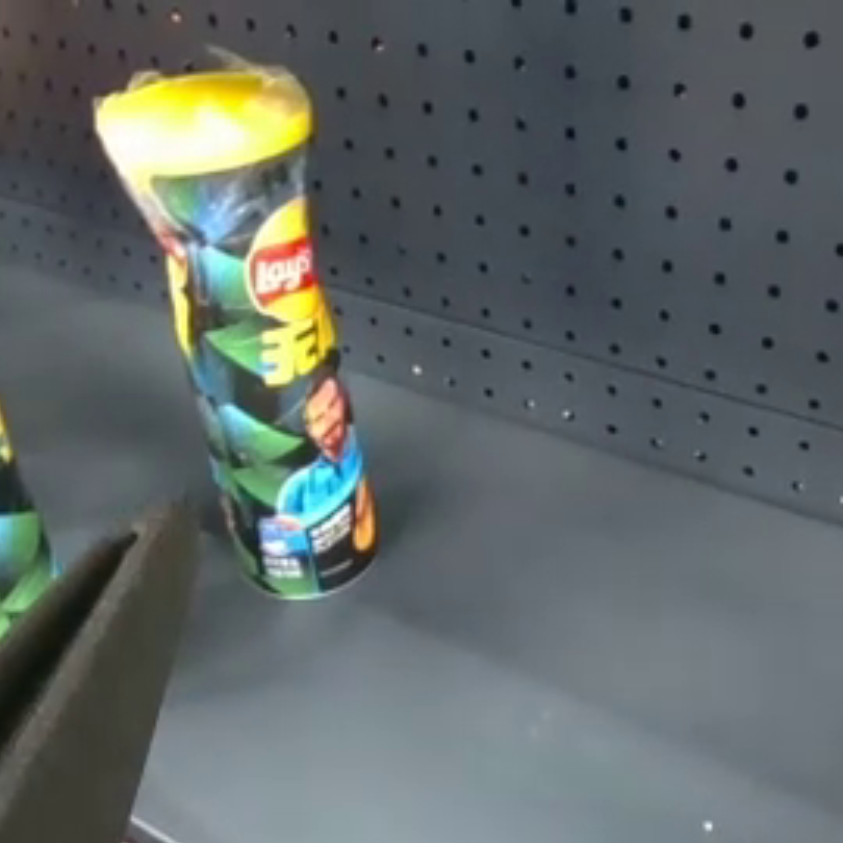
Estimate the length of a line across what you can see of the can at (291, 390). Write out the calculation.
True span ≈ 21.1 cm
Opposite edges: (190, 77), (352, 579)
Span in pixels = √((352 - 190)² + (579 - 77)²) = 527 px
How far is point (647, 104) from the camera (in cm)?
40.8
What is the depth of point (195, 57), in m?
0.518
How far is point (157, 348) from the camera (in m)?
0.629
